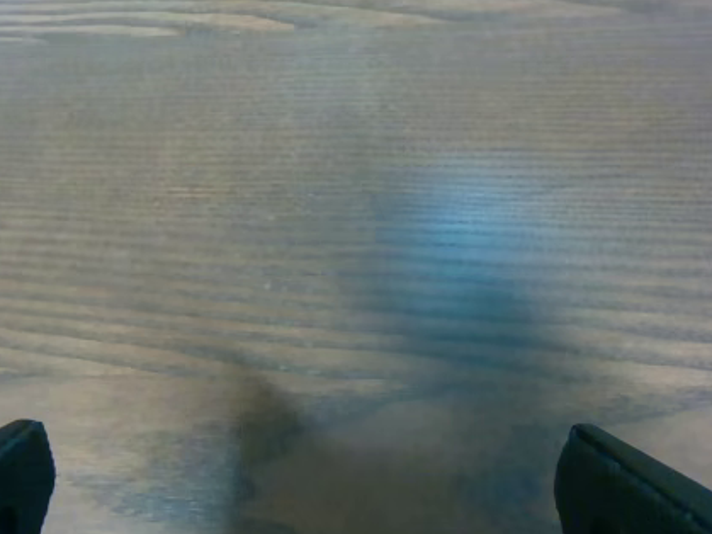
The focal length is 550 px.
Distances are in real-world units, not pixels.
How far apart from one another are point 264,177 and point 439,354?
0.336ft

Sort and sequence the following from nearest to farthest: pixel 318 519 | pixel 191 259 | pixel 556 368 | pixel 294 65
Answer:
1. pixel 318 519
2. pixel 556 368
3. pixel 191 259
4. pixel 294 65

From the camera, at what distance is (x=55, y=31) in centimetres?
28.1

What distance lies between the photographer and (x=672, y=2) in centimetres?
27.7

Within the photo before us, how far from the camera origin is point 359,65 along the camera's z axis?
26.1 centimetres

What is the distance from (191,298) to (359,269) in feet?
0.21

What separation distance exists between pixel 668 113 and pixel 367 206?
0.439 ft

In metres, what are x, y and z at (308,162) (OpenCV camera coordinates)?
(-0.021, -0.045, 0.234)

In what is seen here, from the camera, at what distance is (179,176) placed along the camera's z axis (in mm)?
232

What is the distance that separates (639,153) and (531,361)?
10.4 centimetres

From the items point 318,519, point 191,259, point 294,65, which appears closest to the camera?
point 318,519

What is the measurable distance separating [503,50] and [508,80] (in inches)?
0.80

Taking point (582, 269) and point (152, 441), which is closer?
point (152, 441)

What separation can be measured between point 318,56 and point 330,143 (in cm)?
5.5

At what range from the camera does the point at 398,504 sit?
0.17m

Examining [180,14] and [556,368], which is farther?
[180,14]

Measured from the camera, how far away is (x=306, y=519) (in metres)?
0.17

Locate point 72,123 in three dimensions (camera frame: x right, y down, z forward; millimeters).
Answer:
(-135, -69, 249)

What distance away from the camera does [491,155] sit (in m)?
0.23

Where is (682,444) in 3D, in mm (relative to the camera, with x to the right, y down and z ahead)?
(99, 54, 180)

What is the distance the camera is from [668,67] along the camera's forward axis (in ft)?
0.84

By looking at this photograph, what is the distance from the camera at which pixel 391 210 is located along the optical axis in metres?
0.22

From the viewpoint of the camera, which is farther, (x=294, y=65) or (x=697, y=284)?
(x=294, y=65)
